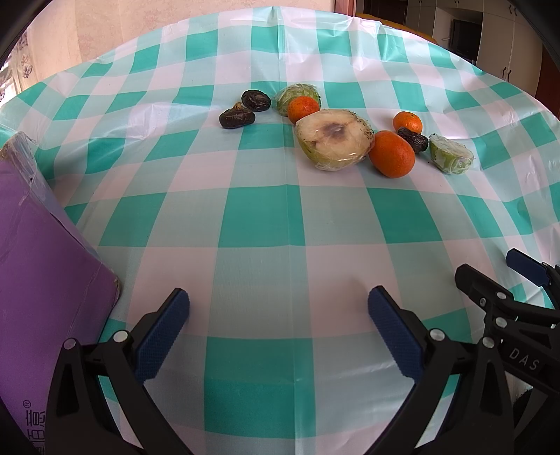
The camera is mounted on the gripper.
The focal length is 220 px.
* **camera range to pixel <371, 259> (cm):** 13.2
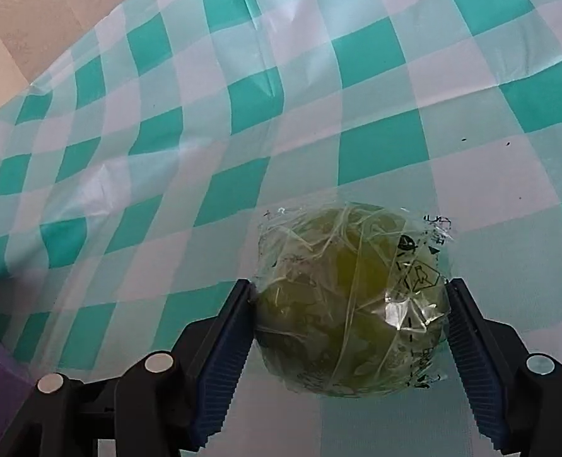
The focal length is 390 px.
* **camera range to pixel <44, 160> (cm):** 42.5
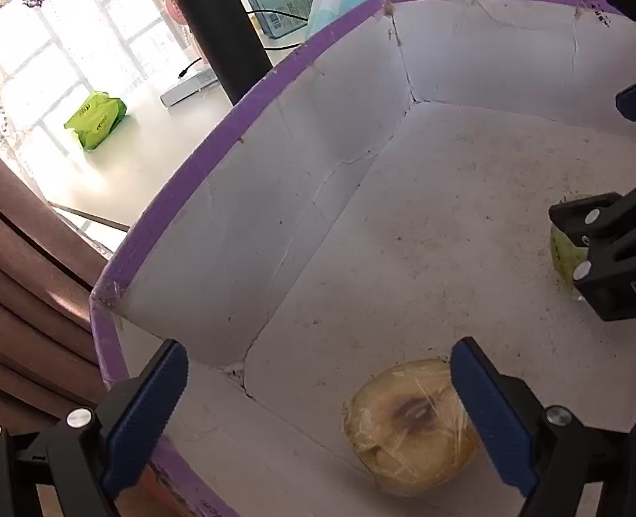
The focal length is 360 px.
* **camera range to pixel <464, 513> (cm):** 13.2
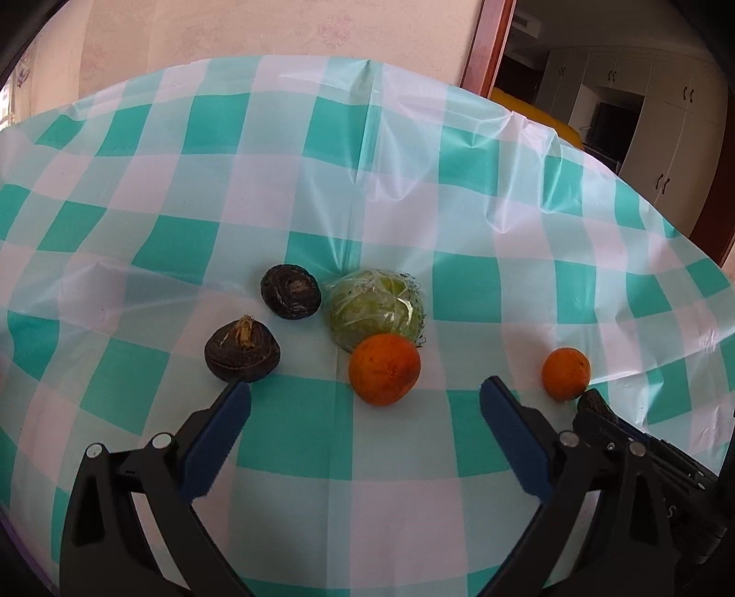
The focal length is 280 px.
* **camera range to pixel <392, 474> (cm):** 12.4
